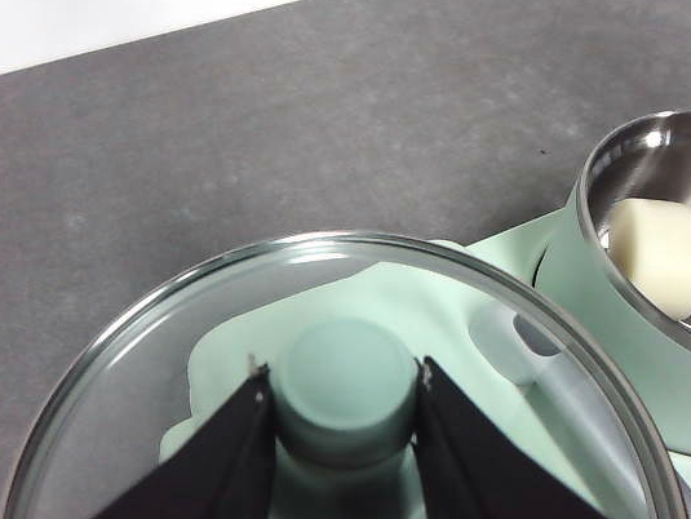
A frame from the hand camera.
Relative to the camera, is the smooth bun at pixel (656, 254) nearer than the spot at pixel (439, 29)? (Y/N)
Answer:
Y
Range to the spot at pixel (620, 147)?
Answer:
0.296 meters
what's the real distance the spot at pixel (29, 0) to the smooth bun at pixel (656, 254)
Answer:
0.510 meters
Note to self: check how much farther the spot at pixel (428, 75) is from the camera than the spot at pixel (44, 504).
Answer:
0.402 meters
